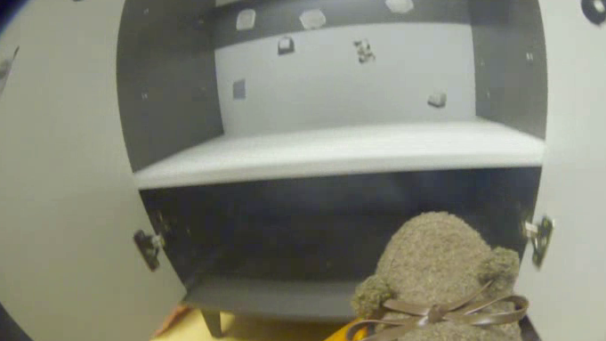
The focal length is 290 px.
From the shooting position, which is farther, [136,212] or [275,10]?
[275,10]

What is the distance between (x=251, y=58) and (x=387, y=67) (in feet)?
0.866

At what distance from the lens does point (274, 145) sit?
1.313 ft

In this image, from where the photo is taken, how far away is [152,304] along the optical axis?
294mm

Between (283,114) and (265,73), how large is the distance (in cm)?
10.1

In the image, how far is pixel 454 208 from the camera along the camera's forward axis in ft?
1.635

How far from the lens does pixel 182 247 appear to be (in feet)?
1.294

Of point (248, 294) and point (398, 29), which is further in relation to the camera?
point (398, 29)

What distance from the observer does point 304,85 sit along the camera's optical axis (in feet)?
1.745

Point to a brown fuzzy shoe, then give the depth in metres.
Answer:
(443,292), 0.117 metres

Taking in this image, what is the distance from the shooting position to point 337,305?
1.000ft

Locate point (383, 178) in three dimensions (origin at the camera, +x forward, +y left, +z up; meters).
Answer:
(0.528, -0.151, -0.016)

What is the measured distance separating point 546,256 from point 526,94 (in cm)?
22.3

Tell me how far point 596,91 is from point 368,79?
408mm

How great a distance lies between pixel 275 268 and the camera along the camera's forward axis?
1.329 feet

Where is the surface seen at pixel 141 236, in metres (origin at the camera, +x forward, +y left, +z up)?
(0.307, 0.205, -0.081)

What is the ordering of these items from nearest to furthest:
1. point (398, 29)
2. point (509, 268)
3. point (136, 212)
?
point (509, 268) < point (136, 212) < point (398, 29)

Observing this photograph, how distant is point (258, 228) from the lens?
1.787 feet
